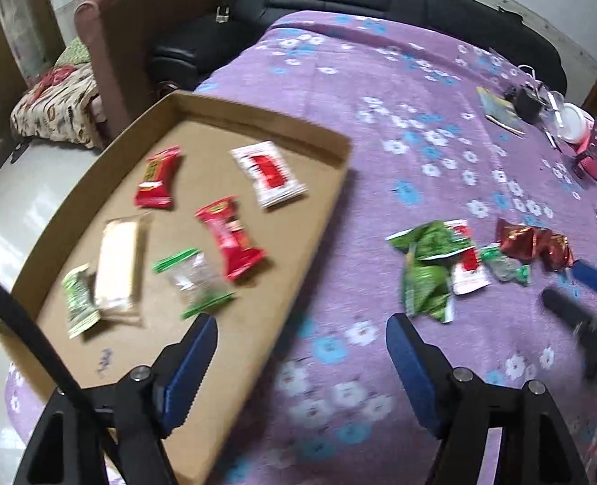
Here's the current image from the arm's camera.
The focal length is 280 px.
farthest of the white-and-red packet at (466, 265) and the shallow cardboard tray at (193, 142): The shallow cardboard tray.
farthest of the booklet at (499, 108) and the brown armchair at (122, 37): The brown armchair.
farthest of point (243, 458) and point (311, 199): Point (311, 199).
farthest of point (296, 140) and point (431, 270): Point (296, 140).
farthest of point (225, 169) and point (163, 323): Point (225, 169).
